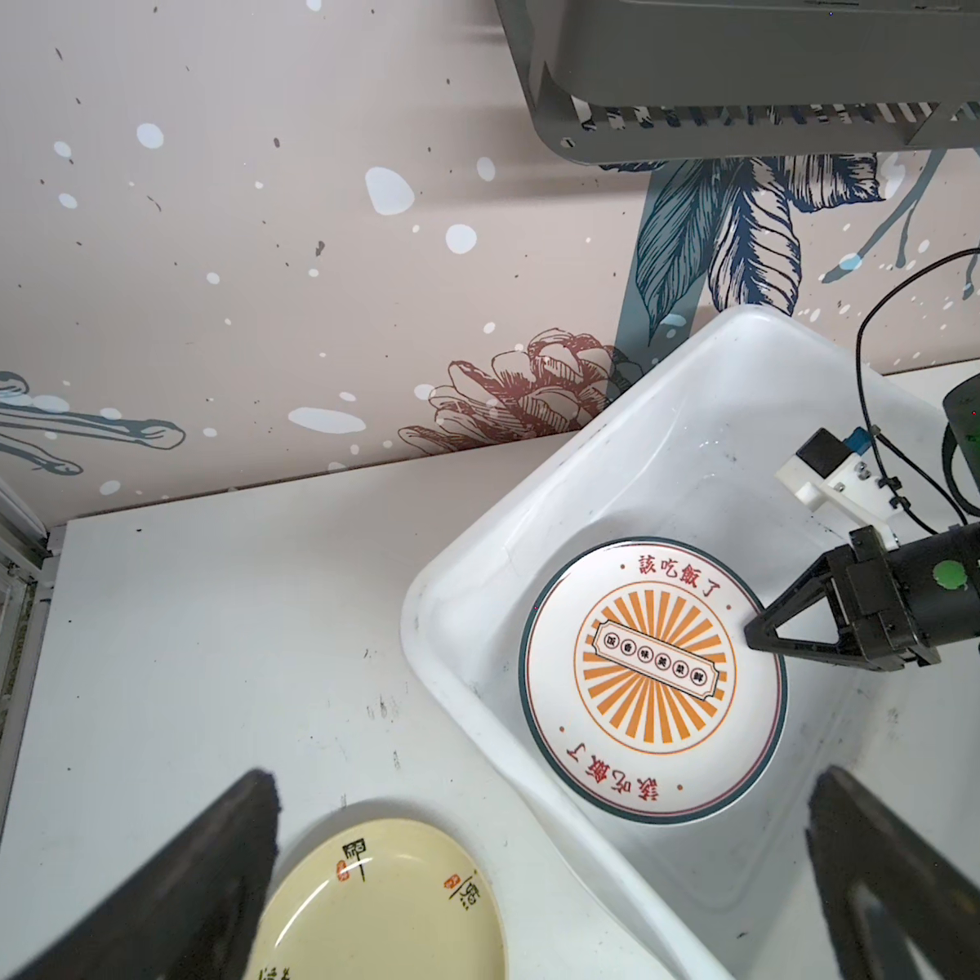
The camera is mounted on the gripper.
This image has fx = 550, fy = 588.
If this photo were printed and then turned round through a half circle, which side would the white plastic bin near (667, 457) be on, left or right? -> Left
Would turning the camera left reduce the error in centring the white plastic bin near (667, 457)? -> No
